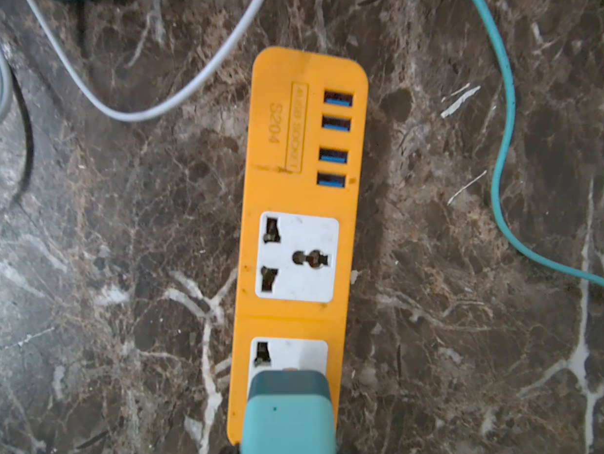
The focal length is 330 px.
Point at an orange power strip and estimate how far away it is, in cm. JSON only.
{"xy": [299, 136], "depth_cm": 13.6}
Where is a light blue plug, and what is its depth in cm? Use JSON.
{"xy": [286, 441], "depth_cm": 8.7}
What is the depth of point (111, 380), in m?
0.16
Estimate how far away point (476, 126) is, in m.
0.18
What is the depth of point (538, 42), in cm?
17.8
